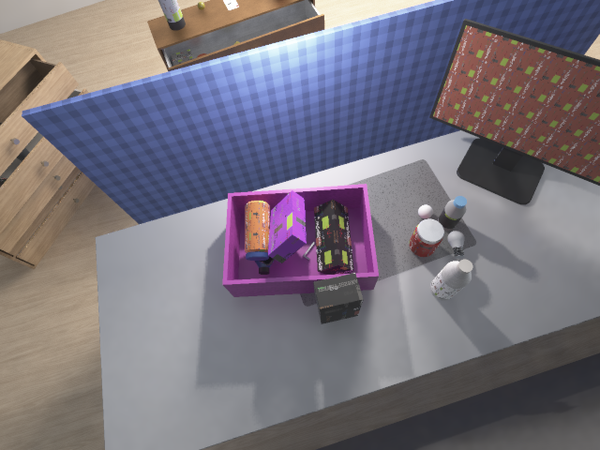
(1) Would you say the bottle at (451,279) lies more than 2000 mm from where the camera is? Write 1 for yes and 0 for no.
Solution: 0
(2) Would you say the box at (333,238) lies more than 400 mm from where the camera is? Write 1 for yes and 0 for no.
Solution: 1
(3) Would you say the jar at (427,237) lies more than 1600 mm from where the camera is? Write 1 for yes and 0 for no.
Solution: 0
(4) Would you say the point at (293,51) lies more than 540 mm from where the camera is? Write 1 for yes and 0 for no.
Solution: 1
